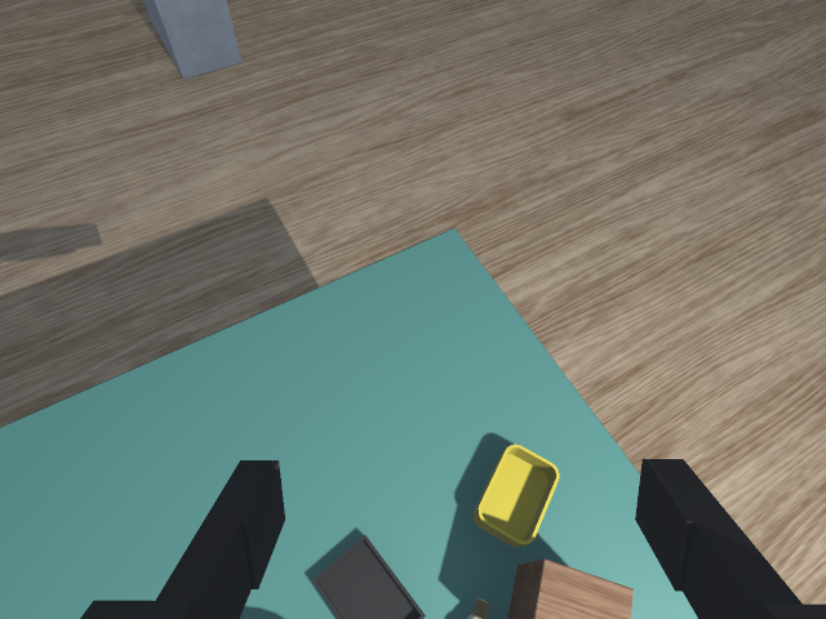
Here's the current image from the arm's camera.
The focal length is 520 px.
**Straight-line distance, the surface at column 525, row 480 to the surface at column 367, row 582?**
5.7 inches

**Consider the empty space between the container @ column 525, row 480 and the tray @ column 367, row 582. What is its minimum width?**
2.8 inches

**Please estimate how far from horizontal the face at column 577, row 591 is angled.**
0°

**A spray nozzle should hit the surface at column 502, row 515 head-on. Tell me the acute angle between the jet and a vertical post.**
0°

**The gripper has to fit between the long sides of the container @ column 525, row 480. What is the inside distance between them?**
1.6 inches

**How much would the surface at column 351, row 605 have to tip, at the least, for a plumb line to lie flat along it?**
90°

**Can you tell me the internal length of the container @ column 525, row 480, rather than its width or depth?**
2.4 inches

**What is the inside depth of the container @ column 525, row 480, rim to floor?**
0.9 inches

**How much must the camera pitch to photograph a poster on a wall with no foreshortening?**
61°

